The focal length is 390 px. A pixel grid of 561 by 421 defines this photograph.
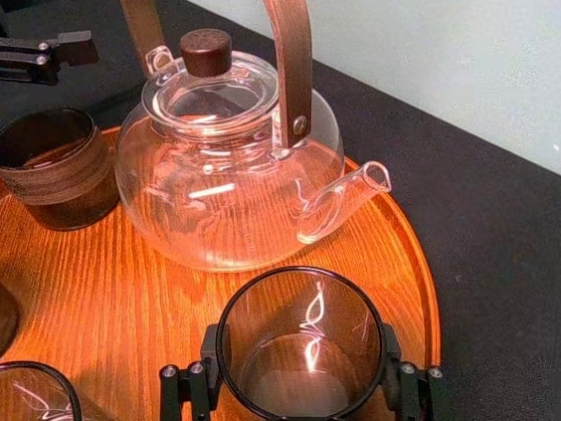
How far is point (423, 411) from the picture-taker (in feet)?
0.472

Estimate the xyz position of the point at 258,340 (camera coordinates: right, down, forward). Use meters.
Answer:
(-0.011, 0.064, 0.192)

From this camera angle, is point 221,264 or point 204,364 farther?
point 221,264

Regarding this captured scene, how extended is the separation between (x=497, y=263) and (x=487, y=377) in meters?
0.075

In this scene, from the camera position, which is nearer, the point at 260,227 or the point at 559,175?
the point at 260,227

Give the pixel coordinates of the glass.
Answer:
[303, 346]

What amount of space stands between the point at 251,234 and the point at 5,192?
0.223 meters

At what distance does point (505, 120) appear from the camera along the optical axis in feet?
1.012

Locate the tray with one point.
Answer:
[115,275]

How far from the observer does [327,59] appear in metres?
0.433

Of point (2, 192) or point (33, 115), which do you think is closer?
point (33, 115)

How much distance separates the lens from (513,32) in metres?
0.272

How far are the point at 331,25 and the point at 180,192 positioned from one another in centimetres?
28.9

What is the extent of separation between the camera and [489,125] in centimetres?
32.2

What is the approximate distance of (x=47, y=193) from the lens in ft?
0.826

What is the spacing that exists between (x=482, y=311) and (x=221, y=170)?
16.3 cm

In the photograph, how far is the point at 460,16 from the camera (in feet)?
0.971

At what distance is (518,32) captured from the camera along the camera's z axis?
270 millimetres

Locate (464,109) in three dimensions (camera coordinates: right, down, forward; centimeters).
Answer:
(15.7, -8.6, 33.3)
